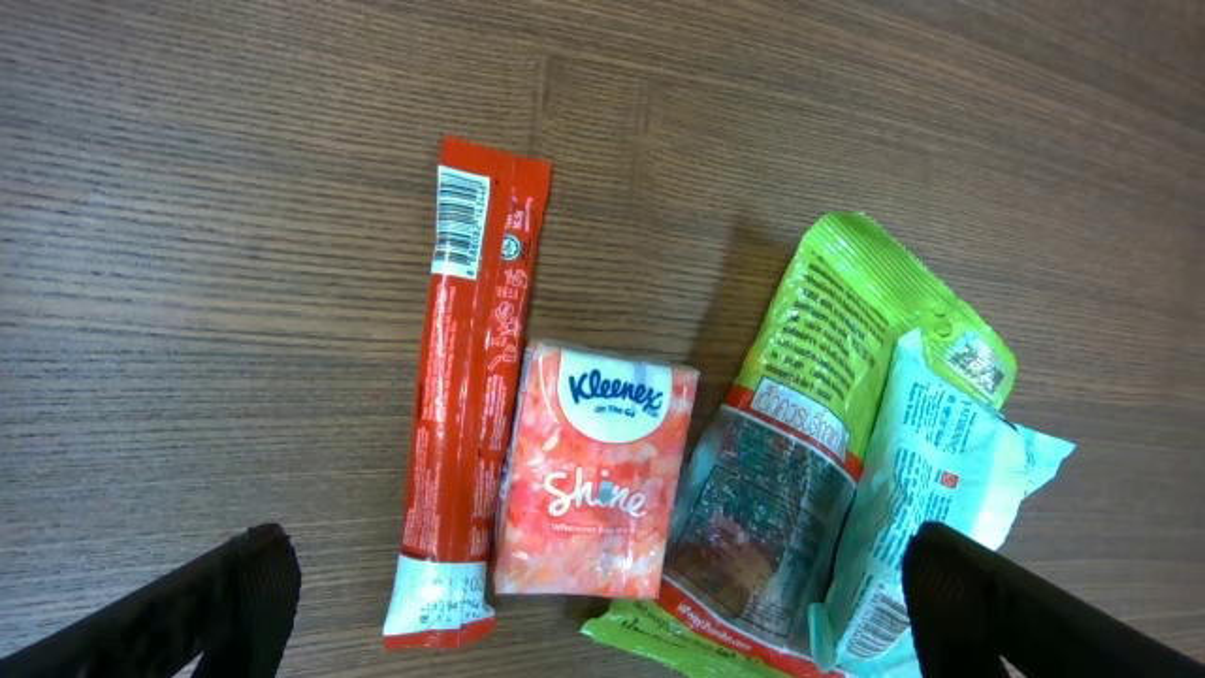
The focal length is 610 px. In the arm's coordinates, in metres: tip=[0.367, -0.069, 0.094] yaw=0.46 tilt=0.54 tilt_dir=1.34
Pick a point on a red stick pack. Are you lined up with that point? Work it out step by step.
Red stick pack: pixel (492, 198)
Spot straight below the gripper: (488, 436)
Error right in the picture ≈ 0.002 m
Error up in the picture ≈ 0.072 m
Picture right, in the arm's axes = (cos(yaw), sin(yaw)) = (cos(0.46), sin(0.46)) = (0.896, 0.444)
Picture up, in the arm's axes = (-sin(yaw), cos(yaw)) = (-0.444, 0.896)
Move = error right × picture right + error up × picture up = 0.002 × (0.896, 0.444) + 0.072 × (-0.444, 0.896) = (-0.030, 0.065) m
New position = tip + move = (0.367, -0.069) + (-0.030, 0.065) = (0.337, -0.004) m
Distance to move = √((-0.030)² + 0.065²) = 0.072 m
Lined up (within 0.02 m)? 0.072 ≥ 0.02, so no
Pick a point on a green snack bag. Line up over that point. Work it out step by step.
Green snack bag: pixel (767, 483)
Spot straight below the gripper: (488, 436)
Error right in the picture ≈ 0.092 m
Error up in the picture ≈ -0.020 m
Picture right, in the arm's axes = (cos(yaw), sin(yaw)) = (cos(0.46), sin(0.46)) = (0.896, 0.444)
Picture up, in the arm's axes = (-sin(yaw), cos(yaw)) = (-0.444, 0.896)
Move = error right × picture right + error up × picture up = 0.092 × (0.896, 0.444) + (-0.020) × (-0.444, 0.896) = (0.091, 0.023) m
New position = tip + move = (0.367, -0.069) + (0.091, 0.023) = (0.458, -0.046) m
Distance to move = √(0.091² + 0.023²) = 0.094 m
Already lined up (within 0.02 m)? 0.094 ≥ 0.02, so no
